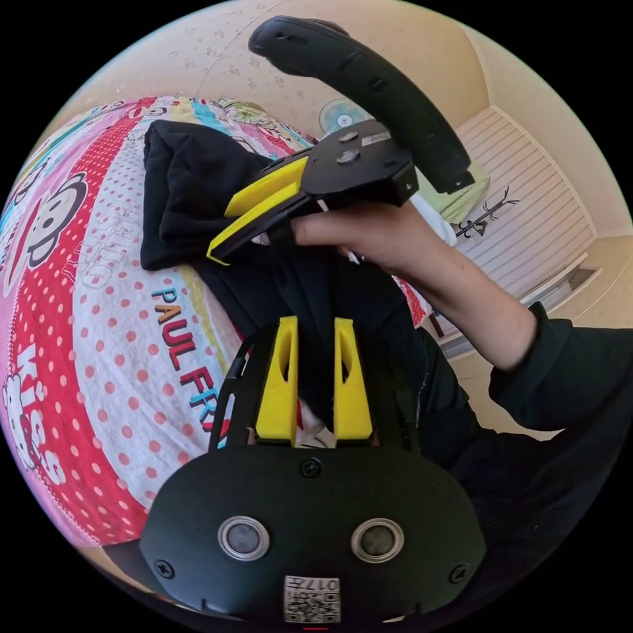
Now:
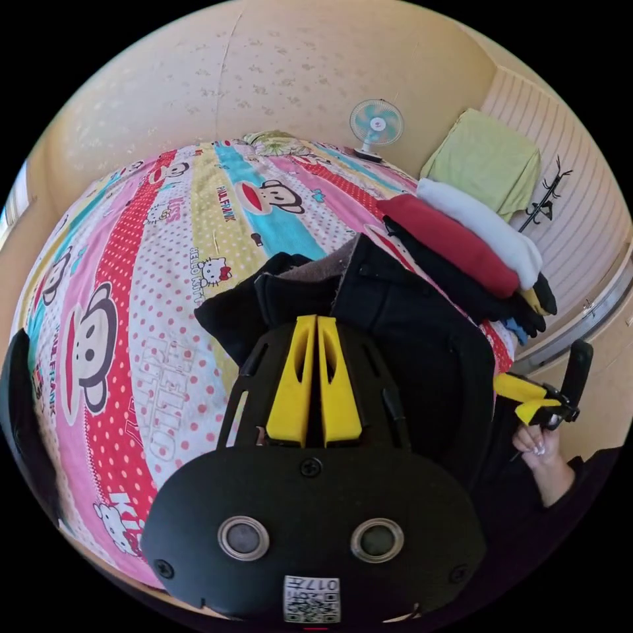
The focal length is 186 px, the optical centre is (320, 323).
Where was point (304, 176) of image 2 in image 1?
[265, 142]
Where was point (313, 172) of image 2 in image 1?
[273, 142]
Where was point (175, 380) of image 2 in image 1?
[132, 227]
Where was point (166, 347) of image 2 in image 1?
[131, 208]
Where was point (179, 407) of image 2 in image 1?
[129, 245]
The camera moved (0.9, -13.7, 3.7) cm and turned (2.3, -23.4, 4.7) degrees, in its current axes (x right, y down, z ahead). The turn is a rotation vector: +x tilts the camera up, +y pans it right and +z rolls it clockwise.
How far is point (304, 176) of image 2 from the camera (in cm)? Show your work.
In image 1: (265, 142)
Lens distortion: too large to triangulate
Depth ≈ 50.8 cm
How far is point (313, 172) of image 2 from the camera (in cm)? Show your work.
In image 1: (273, 142)
Lens distortion: too large to triangulate
Depth ≈ 54.7 cm
